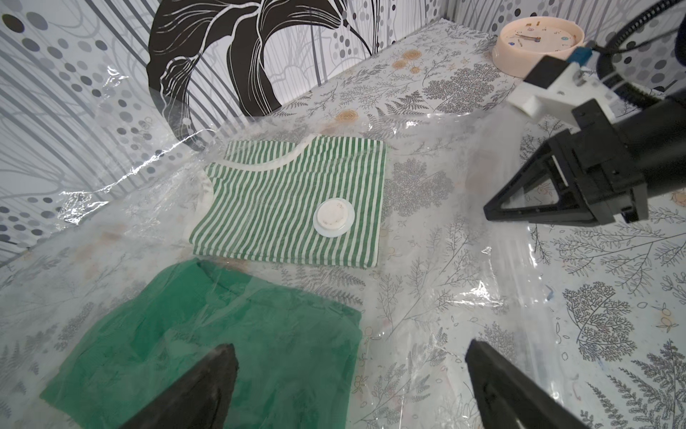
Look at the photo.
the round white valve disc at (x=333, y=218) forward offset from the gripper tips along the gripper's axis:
21.3 cm.
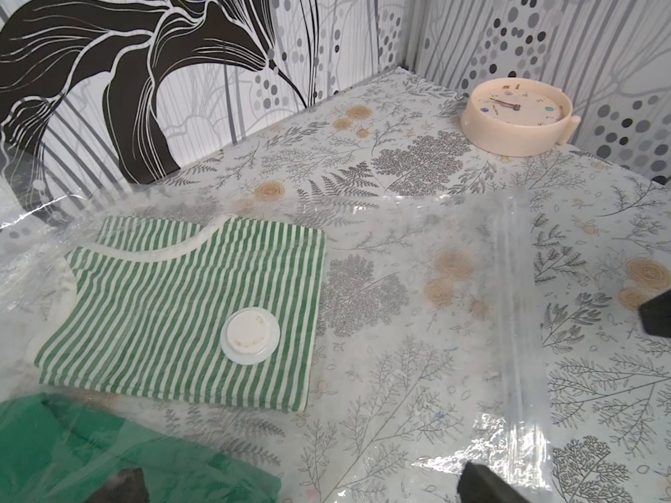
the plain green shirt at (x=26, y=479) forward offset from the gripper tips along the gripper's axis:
9.6 cm.
